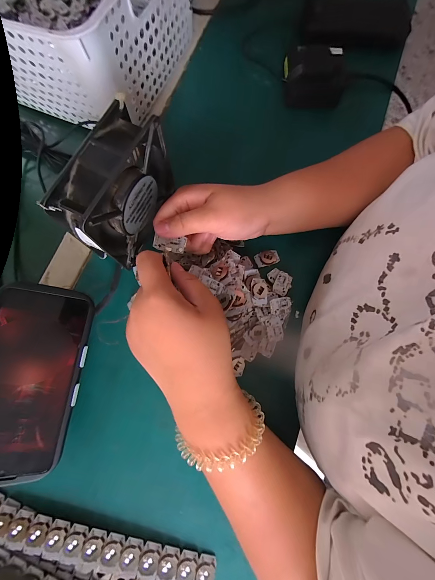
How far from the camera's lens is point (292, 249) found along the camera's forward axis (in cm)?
30.6

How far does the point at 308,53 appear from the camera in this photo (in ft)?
1.085

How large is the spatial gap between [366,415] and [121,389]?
237 mm

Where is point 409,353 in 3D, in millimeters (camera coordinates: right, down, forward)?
(121, 40, 154)

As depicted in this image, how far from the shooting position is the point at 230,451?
172 mm

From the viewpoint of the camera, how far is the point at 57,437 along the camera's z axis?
23.7 centimetres

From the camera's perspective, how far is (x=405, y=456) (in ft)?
0.425

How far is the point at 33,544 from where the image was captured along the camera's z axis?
23.0 centimetres

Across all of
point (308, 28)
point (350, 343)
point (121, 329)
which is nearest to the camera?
point (350, 343)

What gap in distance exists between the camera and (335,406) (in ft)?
0.573

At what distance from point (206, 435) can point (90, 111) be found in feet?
1.227

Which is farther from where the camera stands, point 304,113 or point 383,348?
point 304,113

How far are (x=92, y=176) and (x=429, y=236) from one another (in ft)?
0.840

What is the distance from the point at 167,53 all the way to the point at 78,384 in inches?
16.95

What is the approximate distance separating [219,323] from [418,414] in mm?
130

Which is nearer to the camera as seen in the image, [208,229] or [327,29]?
[208,229]

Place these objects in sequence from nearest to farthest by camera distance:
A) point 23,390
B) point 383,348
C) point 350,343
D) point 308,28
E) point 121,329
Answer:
point 383,348, point 350,343, point 23,390, point 121,329, point 308,28

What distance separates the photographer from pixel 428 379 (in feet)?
0.474

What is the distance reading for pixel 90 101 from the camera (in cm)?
28.2

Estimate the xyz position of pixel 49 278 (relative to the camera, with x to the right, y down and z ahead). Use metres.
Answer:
(-0.205, -0.014, 0.300)

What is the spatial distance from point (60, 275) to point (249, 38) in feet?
1.434

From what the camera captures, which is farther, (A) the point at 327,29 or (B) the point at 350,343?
(A) the point at 327,29

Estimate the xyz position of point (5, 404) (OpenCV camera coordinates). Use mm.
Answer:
(-190, 102, 219)
